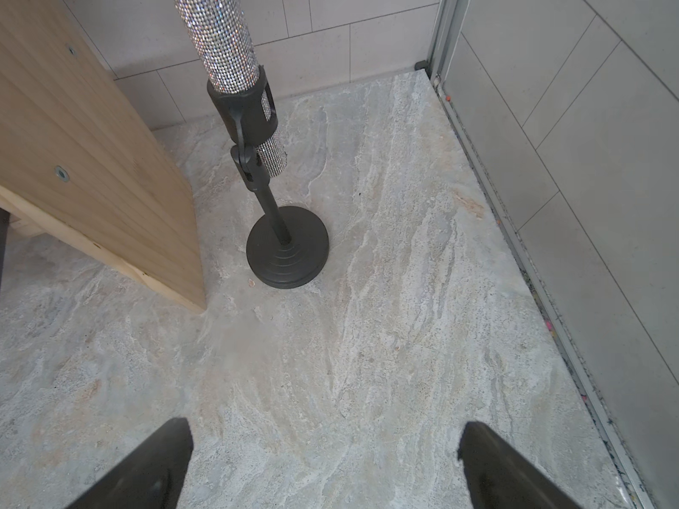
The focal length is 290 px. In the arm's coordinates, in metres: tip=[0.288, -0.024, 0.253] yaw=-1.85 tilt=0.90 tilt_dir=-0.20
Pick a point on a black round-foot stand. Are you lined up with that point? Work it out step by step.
Black round-foot stand: at (287, 266)
Spot straight below the gripper: (347, 418)
Gap right in the picture ≈ -0.073 m
Gap up in the picture ≈ 0.164 m
Picture right, in the arm's axes = (cos(yaw), sin(yaw)) = (cos(-1.85), sin(-1.85)) = (-0.276, -0.961)
Picture up, in the arm's axes = (-sin(yaw), cos(yaw)) = (0.961, -0.276)
Move = gap right × picture right + gap up × picture up = -0.073 × (-0.276, -0.961) + 0.164 × (0.961, -0.276) = (0.178, 0.025) m
Goal = tip + move = (0.288, -0.024) + (0.178, 0.025) = (0.466, 0.001) m
Distance to move = √(0.178² + 0.025²) = 0.180 m
Lined up (within 0.02 m)? 0.180 ≥ 0.02, so no
